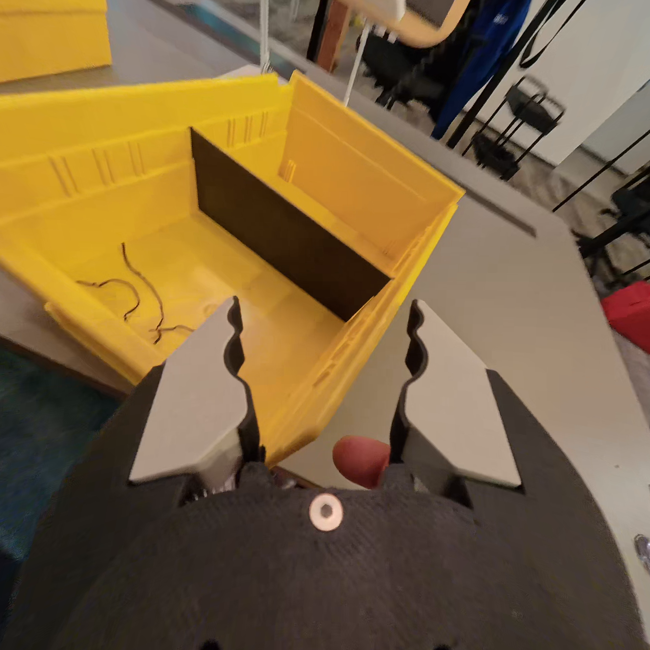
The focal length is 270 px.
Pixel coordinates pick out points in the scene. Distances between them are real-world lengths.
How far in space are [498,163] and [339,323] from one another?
2114mm

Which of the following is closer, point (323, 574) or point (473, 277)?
point (323, 574)

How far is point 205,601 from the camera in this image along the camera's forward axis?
4.0 centimetres

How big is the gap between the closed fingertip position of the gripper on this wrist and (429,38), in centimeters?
38.9

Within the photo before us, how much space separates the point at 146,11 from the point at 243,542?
0.755 metres

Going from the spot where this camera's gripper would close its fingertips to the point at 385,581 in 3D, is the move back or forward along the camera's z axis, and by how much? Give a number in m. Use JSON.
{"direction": "back", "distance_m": 0.111}

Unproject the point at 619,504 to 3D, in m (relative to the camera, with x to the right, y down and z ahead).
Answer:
(0.288, 0.176, 0.267)

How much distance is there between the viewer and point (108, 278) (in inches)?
7.92

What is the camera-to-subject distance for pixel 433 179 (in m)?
0.259

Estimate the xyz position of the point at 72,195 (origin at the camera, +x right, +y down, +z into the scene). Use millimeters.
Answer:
(-157, -81, 170)

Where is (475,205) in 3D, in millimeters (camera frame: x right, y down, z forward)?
(289, -230, 525)

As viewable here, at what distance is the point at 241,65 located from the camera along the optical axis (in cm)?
48.0

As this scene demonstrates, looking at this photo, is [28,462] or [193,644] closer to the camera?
[193,644]

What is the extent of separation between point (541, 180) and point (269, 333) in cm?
457.0

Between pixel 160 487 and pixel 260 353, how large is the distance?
0.157 meters

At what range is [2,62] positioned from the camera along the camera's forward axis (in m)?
0.249

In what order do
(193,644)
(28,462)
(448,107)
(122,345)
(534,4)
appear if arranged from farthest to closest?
(534,4) > (448,107) > (28,462) > (122,345) > (193,644)

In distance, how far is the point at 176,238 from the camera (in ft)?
0.785

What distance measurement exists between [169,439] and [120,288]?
0.602ft

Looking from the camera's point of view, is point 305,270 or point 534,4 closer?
point 305,270

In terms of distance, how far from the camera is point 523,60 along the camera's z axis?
5.062 feet

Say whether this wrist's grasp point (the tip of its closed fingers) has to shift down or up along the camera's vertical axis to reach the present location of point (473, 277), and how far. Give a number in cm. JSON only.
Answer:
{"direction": "up", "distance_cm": 5.4}

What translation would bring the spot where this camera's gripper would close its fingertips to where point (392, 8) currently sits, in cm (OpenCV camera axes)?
(7.5, -34.3, 15.6)

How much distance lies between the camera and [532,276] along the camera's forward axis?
452 mm

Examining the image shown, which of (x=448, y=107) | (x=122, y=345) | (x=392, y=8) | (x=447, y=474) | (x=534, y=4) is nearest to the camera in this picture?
(x=447, y=474)

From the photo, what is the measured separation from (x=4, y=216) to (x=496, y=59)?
2.302 meters

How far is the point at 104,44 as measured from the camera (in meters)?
0.320
